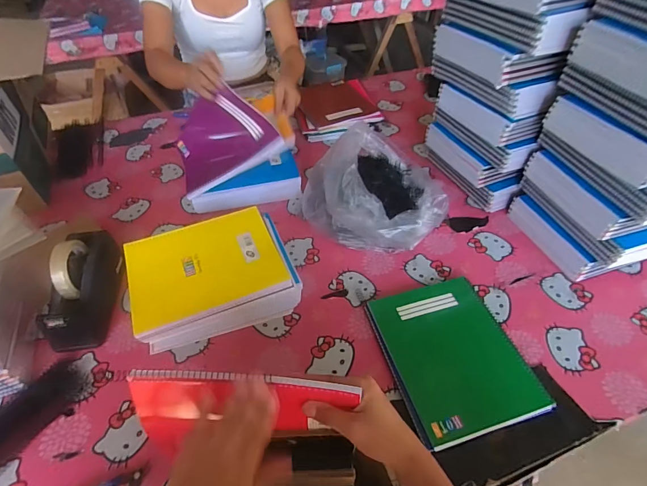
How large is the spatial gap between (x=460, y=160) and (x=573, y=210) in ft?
0.884

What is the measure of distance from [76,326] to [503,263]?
81.6 centimetres

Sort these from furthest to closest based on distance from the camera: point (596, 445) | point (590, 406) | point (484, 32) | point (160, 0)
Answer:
point (596, 445)
point (160, 0)
point (484, 32)
point (590, 406)

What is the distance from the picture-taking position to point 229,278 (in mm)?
636

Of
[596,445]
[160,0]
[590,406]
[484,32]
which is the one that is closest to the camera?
[590,406]

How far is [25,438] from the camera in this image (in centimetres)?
54.2

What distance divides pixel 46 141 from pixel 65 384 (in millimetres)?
831

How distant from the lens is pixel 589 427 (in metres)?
0.551

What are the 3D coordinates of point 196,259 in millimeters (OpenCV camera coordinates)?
(-228, 29, 654)

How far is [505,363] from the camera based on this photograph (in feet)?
2.009

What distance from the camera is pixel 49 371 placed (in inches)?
24.22

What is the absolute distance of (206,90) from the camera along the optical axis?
0.778 meters

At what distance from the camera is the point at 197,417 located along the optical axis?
0.370m

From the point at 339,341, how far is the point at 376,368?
7.8 centimetres

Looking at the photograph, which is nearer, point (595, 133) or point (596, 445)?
point (595, 133)

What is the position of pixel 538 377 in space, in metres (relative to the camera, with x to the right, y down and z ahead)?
(0.341, 0.214, 0.579)

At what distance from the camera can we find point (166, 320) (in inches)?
22.82

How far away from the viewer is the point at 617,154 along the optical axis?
22.59 inches

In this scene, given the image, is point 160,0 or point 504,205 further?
point 160,0

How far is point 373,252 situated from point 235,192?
0.357 meters

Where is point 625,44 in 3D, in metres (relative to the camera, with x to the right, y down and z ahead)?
(0.444, -0.293, 0.537)

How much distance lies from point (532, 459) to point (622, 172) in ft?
1.504

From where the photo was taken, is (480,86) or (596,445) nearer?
(480,86)
